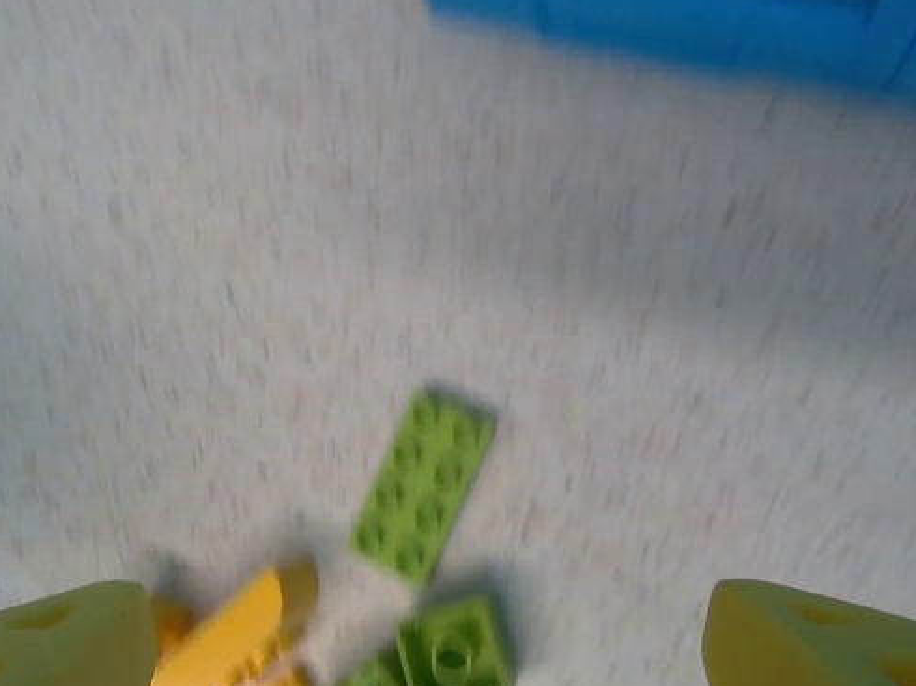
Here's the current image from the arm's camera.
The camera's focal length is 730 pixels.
i'm wondering: would 40 mm forward leave the fingertips short of the green brick located at <457, 664>? yes
in the photo, which way should the gripper shift sideways to get out of the way of the green brick located at <457, 664>? left
